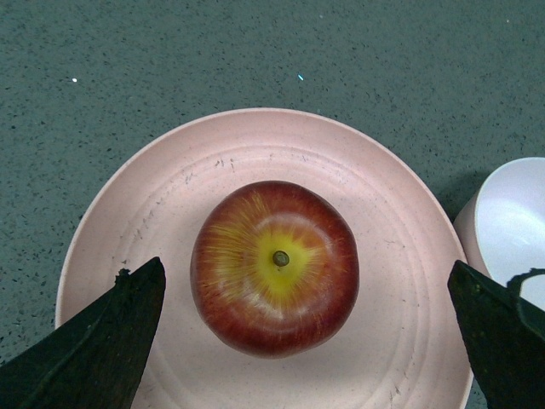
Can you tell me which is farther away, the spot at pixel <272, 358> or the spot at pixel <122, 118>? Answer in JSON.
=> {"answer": "spot at pixel <122, 118>"}
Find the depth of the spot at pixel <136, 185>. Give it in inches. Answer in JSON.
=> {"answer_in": 7.9}
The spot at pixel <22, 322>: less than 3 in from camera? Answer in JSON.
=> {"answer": false}
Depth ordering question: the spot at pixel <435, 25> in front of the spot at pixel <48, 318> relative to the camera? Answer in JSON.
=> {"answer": false}
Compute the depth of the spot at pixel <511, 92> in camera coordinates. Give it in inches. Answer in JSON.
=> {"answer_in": 12.3}
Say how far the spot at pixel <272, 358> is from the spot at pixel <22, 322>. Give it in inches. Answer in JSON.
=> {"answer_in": 5.6}
